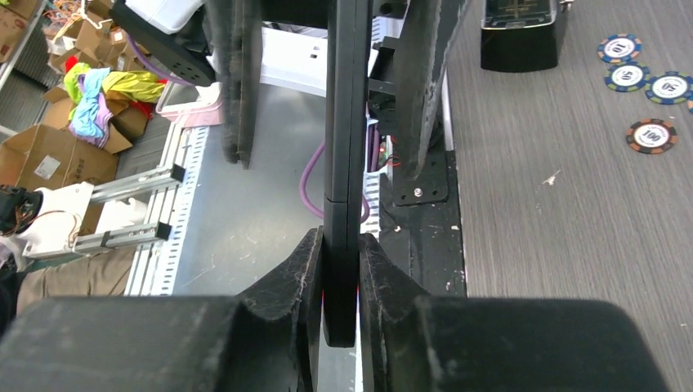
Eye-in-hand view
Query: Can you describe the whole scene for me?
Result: A dark gripper reaches over a workspace with a grey wood-grain surface on the right and a smooth grey panel with metal rails on the left. Several round chips and a shiny black object sit on the wood-grain surface. Cardboard boxes and a pile of brightly coloured cloth are in the background.
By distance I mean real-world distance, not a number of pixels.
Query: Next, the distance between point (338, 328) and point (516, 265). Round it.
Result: About 31cm.
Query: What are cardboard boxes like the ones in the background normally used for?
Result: Storing or shipping things.
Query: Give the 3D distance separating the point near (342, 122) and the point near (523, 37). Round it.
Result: About 40cm.
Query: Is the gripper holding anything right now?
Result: Yes, a long black bar.
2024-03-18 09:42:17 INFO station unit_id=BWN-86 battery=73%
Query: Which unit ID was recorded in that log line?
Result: The recorded unit ID is BWN-86.
